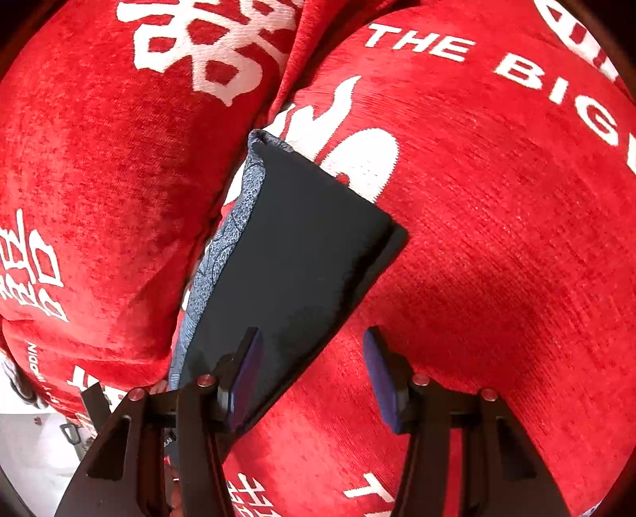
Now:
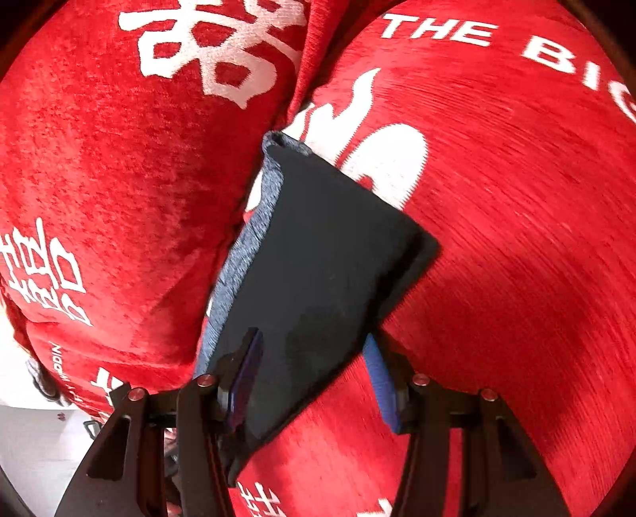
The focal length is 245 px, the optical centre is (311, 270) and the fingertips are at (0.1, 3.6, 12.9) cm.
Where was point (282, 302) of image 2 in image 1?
[262, 290]
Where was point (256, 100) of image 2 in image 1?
[241, 98]
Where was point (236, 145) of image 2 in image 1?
[218, 141]
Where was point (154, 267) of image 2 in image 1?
[134, 259]
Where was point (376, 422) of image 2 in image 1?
[356, 398]
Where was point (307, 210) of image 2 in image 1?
[287, 204]
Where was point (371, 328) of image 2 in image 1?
[347, 311]
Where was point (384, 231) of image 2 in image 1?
[362, 222]
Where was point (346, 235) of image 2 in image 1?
[323, 227]
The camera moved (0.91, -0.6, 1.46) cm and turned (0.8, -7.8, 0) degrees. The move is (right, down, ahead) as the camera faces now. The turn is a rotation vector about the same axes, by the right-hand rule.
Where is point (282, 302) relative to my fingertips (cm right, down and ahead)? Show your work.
Same point in image 1: (262, 290)
Lens distortion: small
With the camera's turn undone = (262, 290) rotated by (-0.8, 7.8, 0) degrees = (296, 293)
Parallax in x = 296 - 282 = 14 px
Pixels from centre = 296 - 311 = -15 px
Depth = (focal length * move right - pixels from centre * move ahead) / parallax = (245 * 0.91 - (-15) * 1.46) / 14 = (222.95 - (-21.9)) / 14 = 244.85 / 14 = 17.5 cm
Right of the camera = (x - centre x) * depth / focal length = (282 - 311) * 17.5 / 245 = -2.1 cm
Down from the camera = (y - centre y) * depth / focal length = (302 - 270) * 17.5 / 245 = 2.3 cm
Offset = (right, down, depth) - fingertips = (-2.1, 2.3, 17.5) - (0.1, 3.6, 12.9) = (-2.2, -1.3, 4.6) cm
Between the fingers? no
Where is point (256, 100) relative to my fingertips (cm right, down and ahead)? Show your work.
Same point in image 1: (241, 98)
Lens distortion: too large to triangulate
Depth ~ 18.2 cm
Right of the camera ~ -5.1 cm
Down from the camera ~ -15.8 cm
Offset = (right, down, depth) - fingertips = (-5.1, -15.8, 18.2) - (0.1, 3.6, 12.9) = (-5.2, -19.4, 5.3) cm
Between the fingers? no
